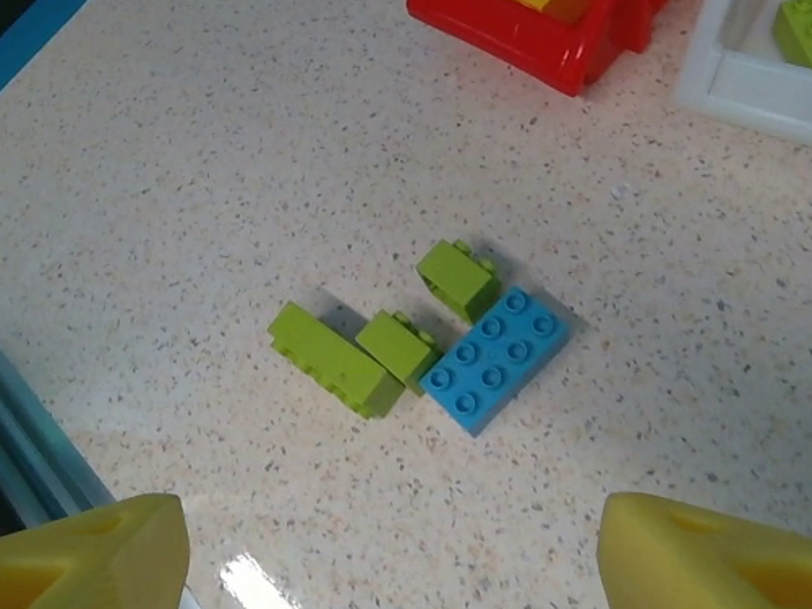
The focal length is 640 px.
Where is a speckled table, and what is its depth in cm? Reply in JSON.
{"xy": [185, 138], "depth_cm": 42.0}
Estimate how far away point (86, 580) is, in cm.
6.5
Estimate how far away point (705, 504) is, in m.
0.25
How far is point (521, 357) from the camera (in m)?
0.27
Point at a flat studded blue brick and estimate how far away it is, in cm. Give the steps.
Position in the image: (496, 360)
Opposite edges: (446, 409), (548, 305)
Apparent size = sqrt((548 - 446)^2 + (409 - 305)^2) = 146 px
True size: about 6.5 cm
Distance from the camera = focal length * true size / apparent size = 640 * 6.5 / 146 = 28.5 cm
